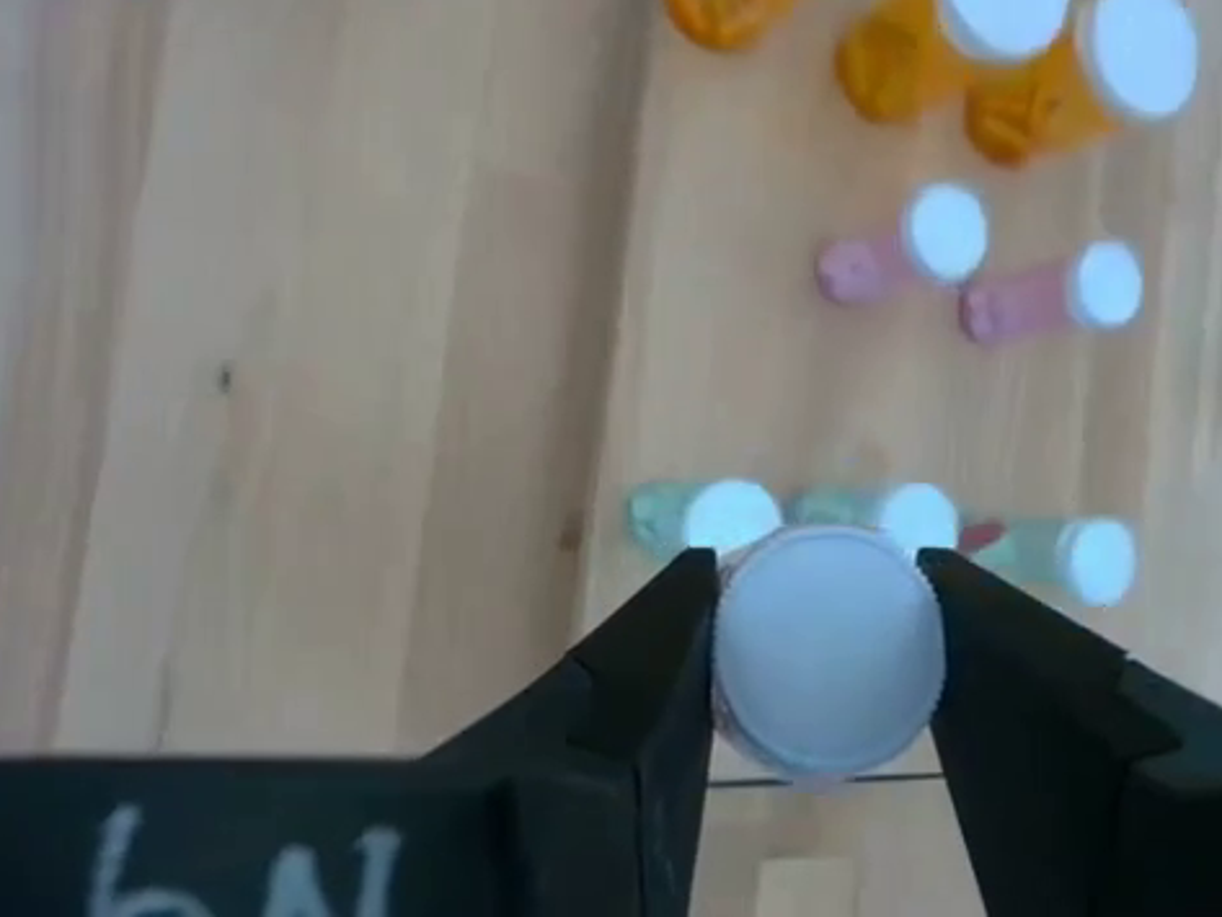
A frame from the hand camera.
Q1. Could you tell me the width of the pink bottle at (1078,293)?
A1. about 2.3 cm

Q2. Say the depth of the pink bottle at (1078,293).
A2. about 25.8 cm

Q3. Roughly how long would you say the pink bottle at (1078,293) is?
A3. about 6.5 cm

